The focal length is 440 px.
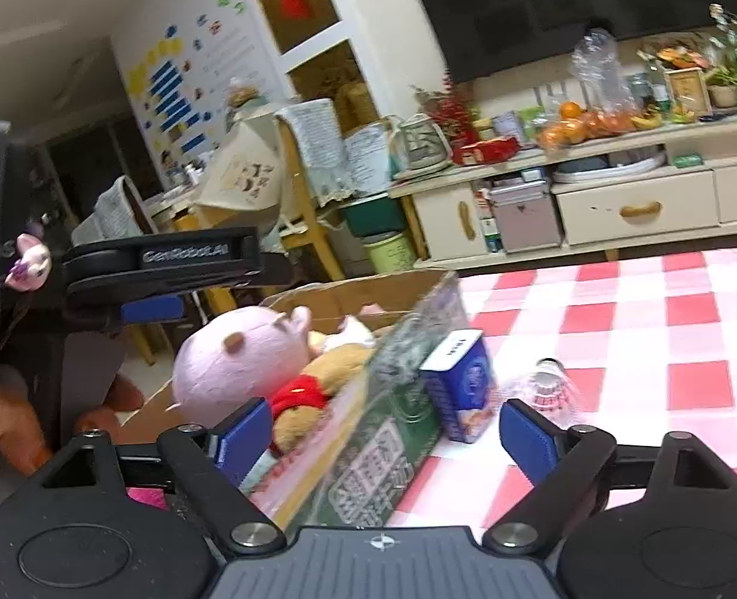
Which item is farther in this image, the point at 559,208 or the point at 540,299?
the point at 559,208

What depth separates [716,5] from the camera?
2.584 ft

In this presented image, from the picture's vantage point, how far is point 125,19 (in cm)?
210.8

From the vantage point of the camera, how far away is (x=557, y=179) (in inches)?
46.46

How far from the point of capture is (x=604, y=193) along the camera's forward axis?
3.541 ft

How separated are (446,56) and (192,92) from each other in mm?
1456

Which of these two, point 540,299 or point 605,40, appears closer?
point 540,299

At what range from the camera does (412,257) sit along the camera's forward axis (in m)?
1.61

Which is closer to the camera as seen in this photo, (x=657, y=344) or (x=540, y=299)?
(x=657, y=344)

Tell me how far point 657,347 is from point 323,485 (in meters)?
0.23

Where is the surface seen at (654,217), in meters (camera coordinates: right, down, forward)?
(0.772, -0.227, 1.031)

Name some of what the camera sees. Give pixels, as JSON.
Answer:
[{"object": "clear bottle", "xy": [550, 391]}]

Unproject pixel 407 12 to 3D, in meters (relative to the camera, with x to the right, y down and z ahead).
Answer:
(0.128, -1.026, 1.371)

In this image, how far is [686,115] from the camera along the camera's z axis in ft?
3.03

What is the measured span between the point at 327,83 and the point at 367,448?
1.77m

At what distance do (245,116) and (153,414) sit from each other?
128.0 cm

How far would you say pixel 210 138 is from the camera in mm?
2190

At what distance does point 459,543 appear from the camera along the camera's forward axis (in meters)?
0.05
